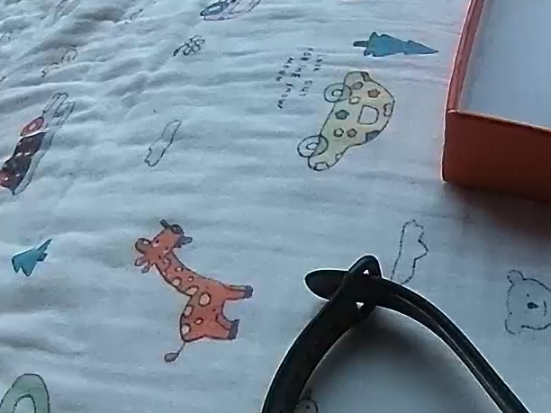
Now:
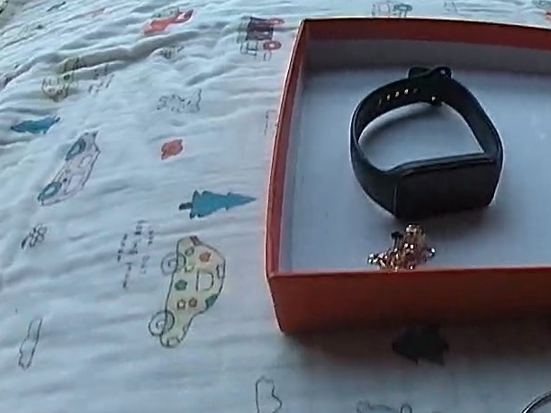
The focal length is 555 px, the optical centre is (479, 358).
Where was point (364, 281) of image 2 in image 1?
[548, 141]
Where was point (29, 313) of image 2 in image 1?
[168, 115]
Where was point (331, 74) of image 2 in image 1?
out of view
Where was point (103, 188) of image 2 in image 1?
[274, 14]
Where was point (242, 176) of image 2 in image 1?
[426, 28]
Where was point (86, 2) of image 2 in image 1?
out of view
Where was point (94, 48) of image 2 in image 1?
out of view
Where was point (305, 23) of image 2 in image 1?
out of view
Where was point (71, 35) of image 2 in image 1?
out of view
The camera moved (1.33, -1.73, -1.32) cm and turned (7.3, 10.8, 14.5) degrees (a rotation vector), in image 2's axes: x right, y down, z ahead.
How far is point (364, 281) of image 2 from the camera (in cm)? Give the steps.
In image 1: (548, 141)
Lens distortion: too large to triangulate
Estimated depth ≈ 16.5 cm
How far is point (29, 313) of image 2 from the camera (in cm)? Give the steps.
In image 1: (168, 115)
Lens distortion: too large to triangulate
Estimated depth ≈ 16.6 cm
